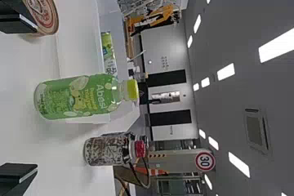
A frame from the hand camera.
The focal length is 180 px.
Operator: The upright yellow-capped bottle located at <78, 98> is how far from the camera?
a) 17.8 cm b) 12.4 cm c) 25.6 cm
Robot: c)
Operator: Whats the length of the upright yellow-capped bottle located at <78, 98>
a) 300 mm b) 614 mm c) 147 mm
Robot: c)
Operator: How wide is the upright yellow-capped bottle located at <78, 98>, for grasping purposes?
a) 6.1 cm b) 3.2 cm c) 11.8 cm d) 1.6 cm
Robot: a)
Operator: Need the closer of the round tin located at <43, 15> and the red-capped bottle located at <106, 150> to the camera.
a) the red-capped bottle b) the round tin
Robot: b)
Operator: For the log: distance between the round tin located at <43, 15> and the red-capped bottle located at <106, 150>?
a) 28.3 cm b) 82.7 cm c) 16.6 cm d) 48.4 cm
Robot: a)
